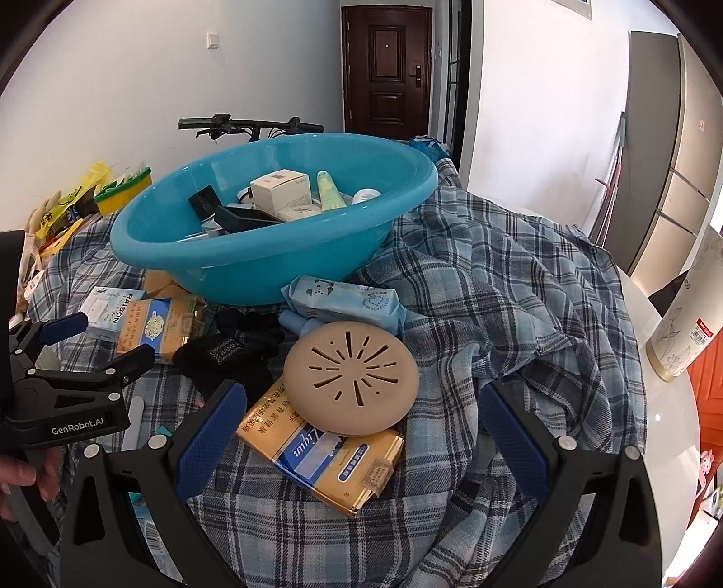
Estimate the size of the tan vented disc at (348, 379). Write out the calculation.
Actual span ≈ 7.9 cm
Endpoints: (284, 379), (419, 379)
Span in pixels = 419 − 284 = 135 px
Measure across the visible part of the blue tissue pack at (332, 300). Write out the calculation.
Actual span ≈ 9.0 cm
Endpoints: (281, 291), (406, 314)
Span in pixels = √((406 − 281)² + (314 − 291)²) = 127 px
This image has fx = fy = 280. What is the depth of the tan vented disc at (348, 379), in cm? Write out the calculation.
Distance from the camera = focal length × actual span ÷ span in pixels = 280 × 7.9 ÷ 135 = 16.4 cm
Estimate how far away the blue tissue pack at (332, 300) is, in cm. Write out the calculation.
Distance from the camera = focal length × actual span ÷ span in pixels = 280 × 9.0 ÷ 127 = 19.8 cm
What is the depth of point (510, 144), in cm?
114.0
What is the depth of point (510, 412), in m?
0.077
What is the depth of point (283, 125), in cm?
73.6
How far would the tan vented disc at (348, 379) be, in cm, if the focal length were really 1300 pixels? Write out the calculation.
Distance from the camera = focal length × actual span ÷ span in pixels = 1300 × 7.9 ÷ 135 = 76.1 cm
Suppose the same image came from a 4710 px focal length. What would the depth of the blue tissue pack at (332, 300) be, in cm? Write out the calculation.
Distance from the camera = focal length × actual span ÷ span in pixels = 4710 × 9.0 ÷ 127 = 333.8 cm
